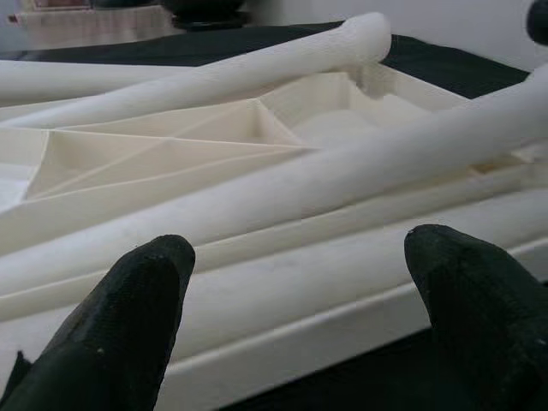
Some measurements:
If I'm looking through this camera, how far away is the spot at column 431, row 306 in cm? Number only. 9
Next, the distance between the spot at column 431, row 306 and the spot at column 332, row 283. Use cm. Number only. 6
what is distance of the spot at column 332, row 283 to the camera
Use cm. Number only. 14
